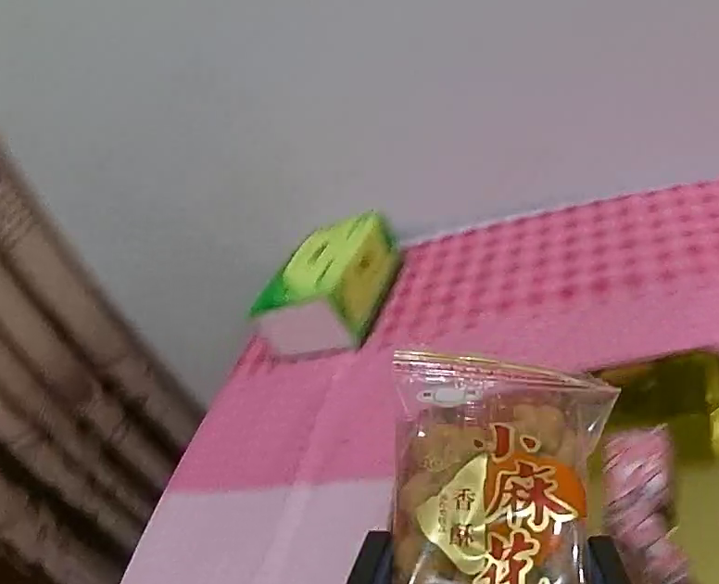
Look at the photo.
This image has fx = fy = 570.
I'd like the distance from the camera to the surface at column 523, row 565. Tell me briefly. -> About 92 mm from the camera.
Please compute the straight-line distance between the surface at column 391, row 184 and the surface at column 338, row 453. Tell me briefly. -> 298 mm
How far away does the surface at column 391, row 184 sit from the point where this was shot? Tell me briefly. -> Depth: 586 mm.
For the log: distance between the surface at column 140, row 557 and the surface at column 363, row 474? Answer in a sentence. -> I'd say 218 mm.
